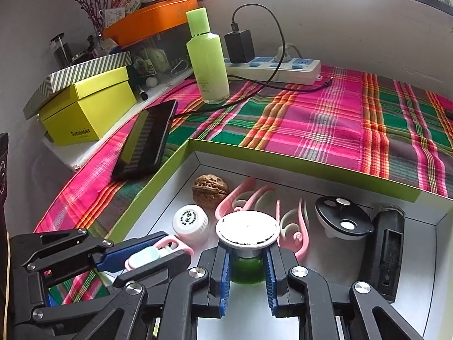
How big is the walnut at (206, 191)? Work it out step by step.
Actual size ≈ 2.8 cm
Edges: (196, 203), (220, 177)
Size in pixels = √((220 - 196)² + (203 - 177)²) = 35 px
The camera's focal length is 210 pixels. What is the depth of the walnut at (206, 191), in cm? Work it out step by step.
Distance = focal length · actual size / size in pixels = 210 · 2.8 / 35 = 16.8 cm
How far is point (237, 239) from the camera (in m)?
0.100
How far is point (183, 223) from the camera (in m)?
0.146
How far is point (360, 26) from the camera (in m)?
0.307
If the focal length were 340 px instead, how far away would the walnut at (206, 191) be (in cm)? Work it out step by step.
Distance = focal length · actual size / size in pixels = 340 · 2.8 / 35 = 27.2 cm
